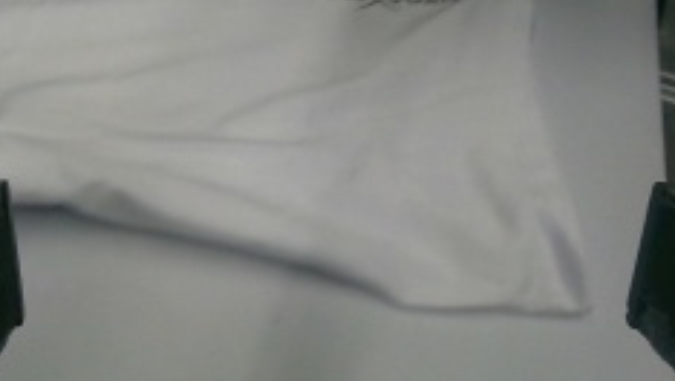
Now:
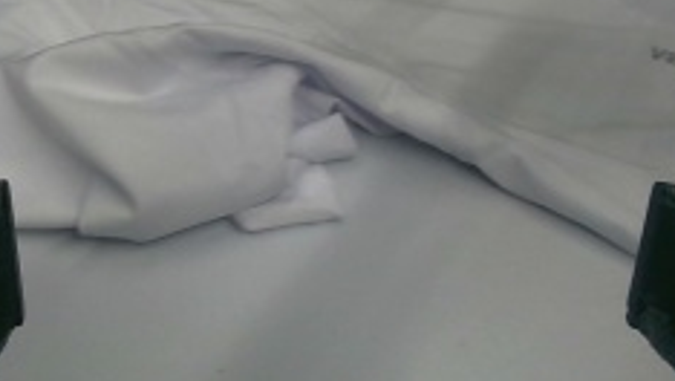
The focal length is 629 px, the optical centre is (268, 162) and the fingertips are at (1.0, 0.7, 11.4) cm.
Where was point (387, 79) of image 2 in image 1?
out of view
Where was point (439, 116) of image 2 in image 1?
[7, 166]
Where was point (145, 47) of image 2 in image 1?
out of view
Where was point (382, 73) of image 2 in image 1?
out of view
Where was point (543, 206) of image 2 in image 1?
[165, 232]
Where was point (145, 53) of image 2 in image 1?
out of view
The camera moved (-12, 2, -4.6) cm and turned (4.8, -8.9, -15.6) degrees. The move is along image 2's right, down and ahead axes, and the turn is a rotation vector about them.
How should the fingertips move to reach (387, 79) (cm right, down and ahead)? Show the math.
In image 1: out of view, so can't triangulate
Estimated depth ~ 25.6 cm
Right of the camera = (x - centre x) * depth / focal length = (387 - 268) * 25.6 / 629 = 4.8 cm
Down from the camera = (y - centre y) * depth / focal length = (79 - 162) * 25.6 / 629 = -3.4 cm
Offset = (right, down, depth) - fingertips = (4.8, -3.4, 25.6) - (1.0, 0.7, 11.4) = (3.8, -4.1, 14.2) cm
Between the fingers? no
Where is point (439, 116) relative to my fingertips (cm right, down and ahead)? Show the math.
In image 1: (7, 166)
Lens distortion: small
Corrected for the turn = (7, 166) rotated by (-4.8, 8.9, 15.6) degrees = (115, 163)
Disparity in x = 115 - 439 = -324 px
Pixels from centre = 115 - 268 = -153 px
Depth = (focal length * move right - pixels from centre * move ahead) / disparity = (629 * (-12) - (-153) * (-4.6)) / (-324) = (-7548 - 703.8) / (-324) = -8251.8 / (-324) = 25.5 cm
Right of the camera = (x - centre x) * depth / focal length = (439 - 268) * 25.5 / 629 = 6.9 cm
Down from the camera = (y - centre y) * depth / focal length = (116 - 162) * 25.5 / 629 = -1.9 cm
Offset = (right, down, depth) - fingertips = (6.9, -1.9, 25.5) - (1.0, 0.7, 11.4) = (5.9, -2.6, 14.1) cm
Between the fingers? no
